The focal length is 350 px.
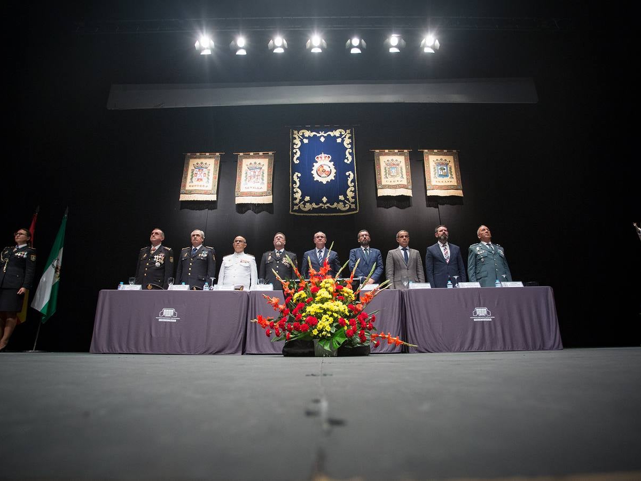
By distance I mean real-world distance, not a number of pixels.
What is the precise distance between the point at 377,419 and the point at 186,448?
228 mm

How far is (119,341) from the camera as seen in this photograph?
322 cm

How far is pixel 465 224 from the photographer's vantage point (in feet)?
16.8

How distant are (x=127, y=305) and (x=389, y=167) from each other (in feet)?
12.5

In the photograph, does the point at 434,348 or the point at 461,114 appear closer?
the point at 434,348

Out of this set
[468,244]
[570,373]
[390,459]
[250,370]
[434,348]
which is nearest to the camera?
[390,459]

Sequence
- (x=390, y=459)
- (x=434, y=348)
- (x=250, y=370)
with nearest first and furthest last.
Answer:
(x=390, y=459)
(x=250, y=370)
(x=434, y=348)

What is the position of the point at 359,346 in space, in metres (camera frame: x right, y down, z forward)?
(0.25, 0.69, 2.29)

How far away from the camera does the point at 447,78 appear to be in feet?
18.2

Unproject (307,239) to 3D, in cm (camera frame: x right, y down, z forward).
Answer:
(-18, -1, 507)

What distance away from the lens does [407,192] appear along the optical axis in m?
5.17

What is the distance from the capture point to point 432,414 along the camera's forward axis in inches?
18.4

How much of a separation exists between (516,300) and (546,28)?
156 inches

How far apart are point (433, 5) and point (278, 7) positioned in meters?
1.99

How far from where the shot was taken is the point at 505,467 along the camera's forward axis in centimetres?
31

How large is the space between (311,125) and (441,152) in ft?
6.62

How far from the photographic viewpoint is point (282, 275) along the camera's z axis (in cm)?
419

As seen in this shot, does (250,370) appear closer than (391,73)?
Yes

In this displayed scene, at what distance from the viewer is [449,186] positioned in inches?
204

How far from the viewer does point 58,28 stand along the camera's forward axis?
4809mm

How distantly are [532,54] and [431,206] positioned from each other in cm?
267

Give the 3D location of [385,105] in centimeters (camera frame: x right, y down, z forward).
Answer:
(104, -215, 560)

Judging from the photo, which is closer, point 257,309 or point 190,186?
point 257,309
